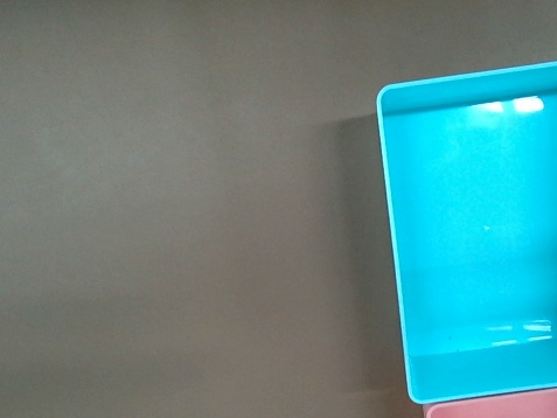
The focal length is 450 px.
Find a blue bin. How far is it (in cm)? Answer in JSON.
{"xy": [513, 162], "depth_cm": 52.4}
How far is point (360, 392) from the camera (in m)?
0.578
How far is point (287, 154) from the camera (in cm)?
52.3
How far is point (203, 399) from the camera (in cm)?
58.1
